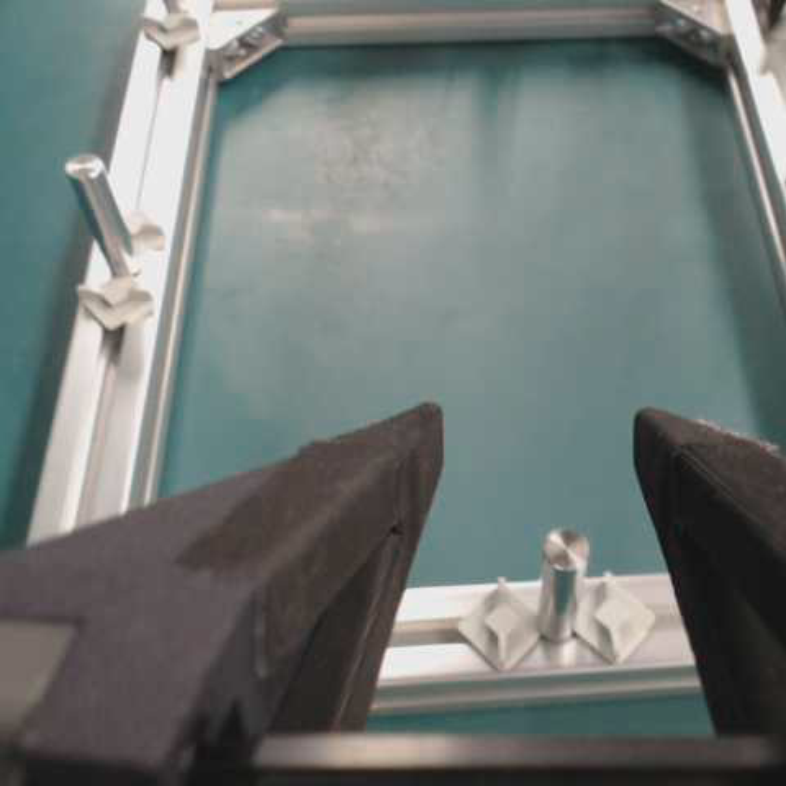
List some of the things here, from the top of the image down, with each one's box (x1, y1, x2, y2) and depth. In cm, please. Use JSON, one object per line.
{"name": "metal corner bracket", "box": [208, 8, 285, 82], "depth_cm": 49.4}
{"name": "silver metal rod", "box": [66, 154, 134, 277], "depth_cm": 35.1}
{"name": "silver metal rod", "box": [539, 529, 590, 642], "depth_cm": 27.4}

